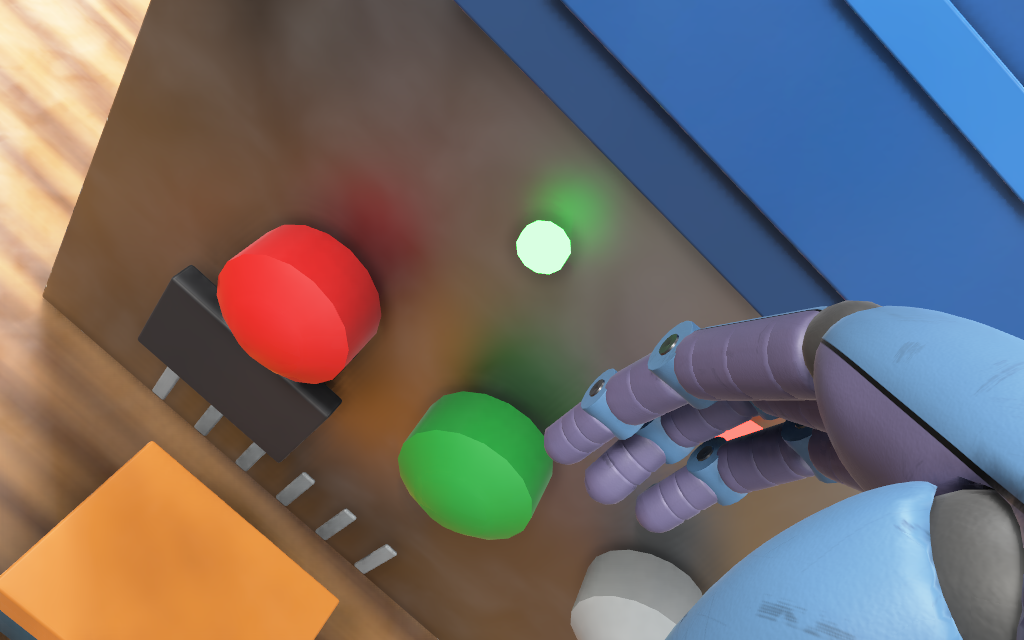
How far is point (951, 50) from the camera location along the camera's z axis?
0.205m

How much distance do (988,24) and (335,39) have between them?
0.762 ft

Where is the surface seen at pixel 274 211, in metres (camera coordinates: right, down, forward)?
(-0.120, -0.055, 0.381)

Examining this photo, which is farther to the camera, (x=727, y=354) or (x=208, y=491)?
(x=208, y=491)

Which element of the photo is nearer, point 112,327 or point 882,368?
point 882,368

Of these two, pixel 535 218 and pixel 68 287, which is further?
pixel 68 287

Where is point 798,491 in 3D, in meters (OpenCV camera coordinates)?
(0.133, 0.080, 0.350)

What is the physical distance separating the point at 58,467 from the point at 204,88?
0.867 ft

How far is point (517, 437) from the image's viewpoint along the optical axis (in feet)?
1.193

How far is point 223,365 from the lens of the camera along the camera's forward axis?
0.419 meters

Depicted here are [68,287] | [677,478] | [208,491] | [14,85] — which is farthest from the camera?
[14,85]

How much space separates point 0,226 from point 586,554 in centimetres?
44.7

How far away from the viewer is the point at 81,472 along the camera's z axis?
1.543ft

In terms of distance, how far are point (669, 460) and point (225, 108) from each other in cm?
26.7

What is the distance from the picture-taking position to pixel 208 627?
40.3 centimetres

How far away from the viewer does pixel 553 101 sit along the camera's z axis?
0.878 ft

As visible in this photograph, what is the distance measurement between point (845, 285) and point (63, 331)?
0.484 metres

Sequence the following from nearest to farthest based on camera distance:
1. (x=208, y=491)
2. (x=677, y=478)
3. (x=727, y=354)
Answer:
(x=727, y=354)
(x=677, y=478)
(x=208, y=491)

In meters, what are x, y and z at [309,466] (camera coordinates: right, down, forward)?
(-0.133, 0.096, 0.496)

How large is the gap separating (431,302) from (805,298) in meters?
0.178

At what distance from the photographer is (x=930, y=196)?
23.1cm

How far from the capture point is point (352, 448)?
46.7 cm

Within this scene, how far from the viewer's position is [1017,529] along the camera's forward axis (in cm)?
7.4
